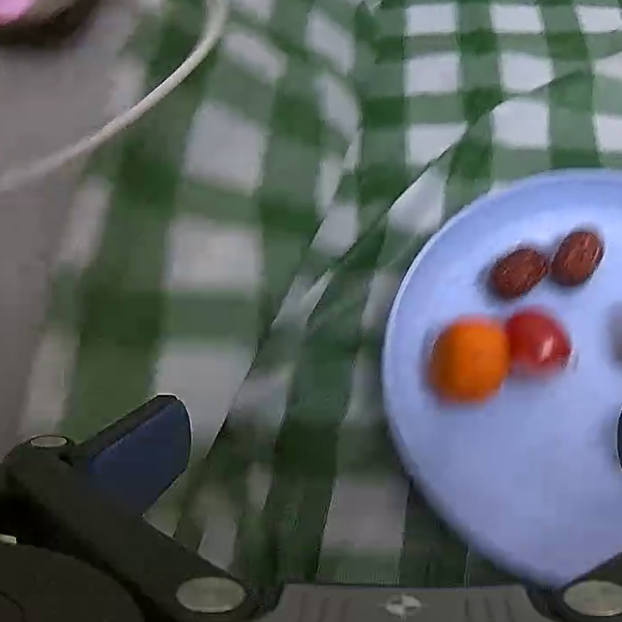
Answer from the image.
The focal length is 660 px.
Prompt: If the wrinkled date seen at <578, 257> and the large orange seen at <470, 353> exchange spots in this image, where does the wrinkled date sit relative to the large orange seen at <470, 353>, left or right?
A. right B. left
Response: B

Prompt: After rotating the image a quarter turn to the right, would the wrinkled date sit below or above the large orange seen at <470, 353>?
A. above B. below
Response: B

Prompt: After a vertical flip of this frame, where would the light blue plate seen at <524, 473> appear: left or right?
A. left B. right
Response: B

